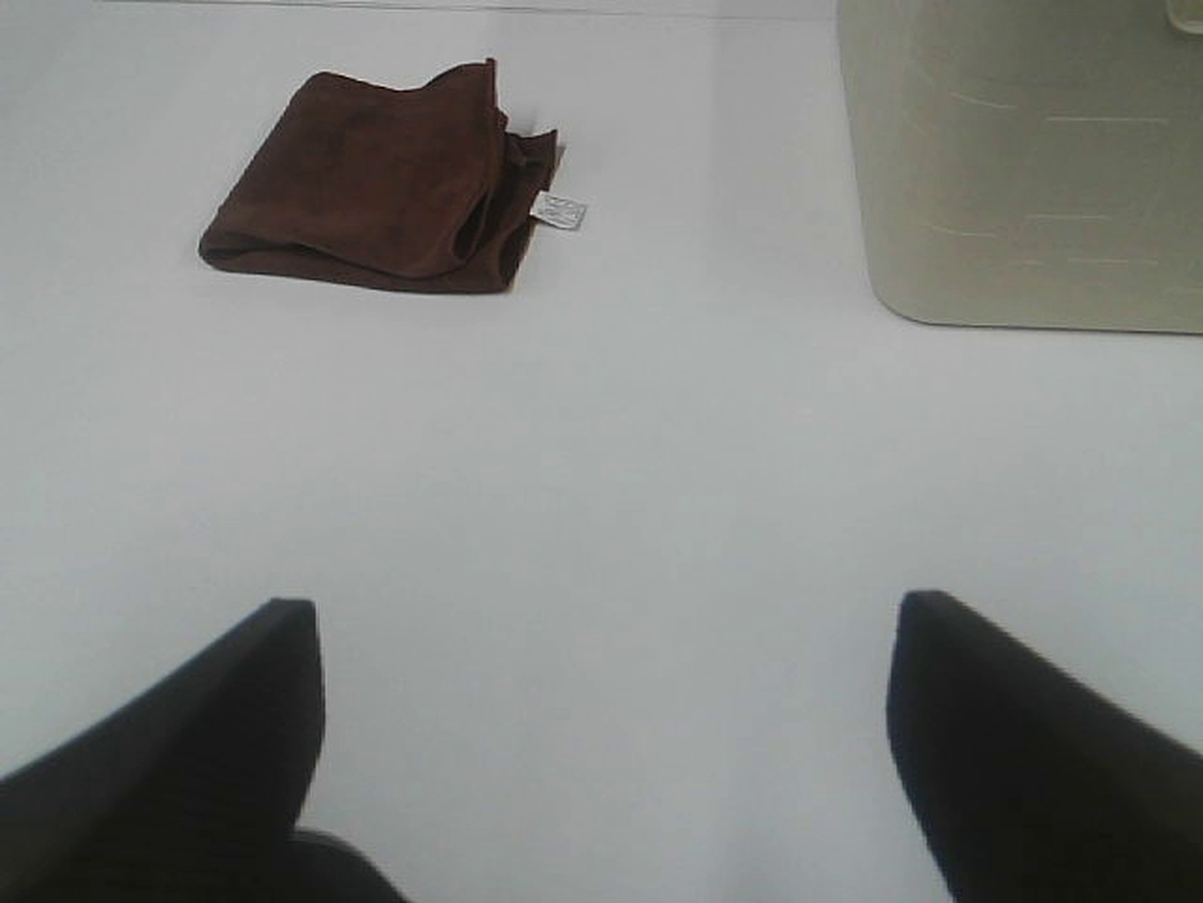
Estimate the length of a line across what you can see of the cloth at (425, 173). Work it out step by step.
Physical size: about 17.5 cm
Opposite edges: (258, 153), (543, 188)
Apparent size = sqrt((543 - 258)^2 + (188 - 153)^2) = 287 px
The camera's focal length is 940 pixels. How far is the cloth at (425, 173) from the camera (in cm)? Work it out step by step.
Distance from the camera = focal length * physical size / apparent size = 940 * 17.5 / 287 = 57.3 cm
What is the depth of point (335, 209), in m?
0.540
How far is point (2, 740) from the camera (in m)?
0.359
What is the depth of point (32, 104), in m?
0.638
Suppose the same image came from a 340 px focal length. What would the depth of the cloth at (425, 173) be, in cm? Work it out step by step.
Distance from the camera = focal length * physical size / apparent size = 340 * 17.5 / 287 = 20.7 cm
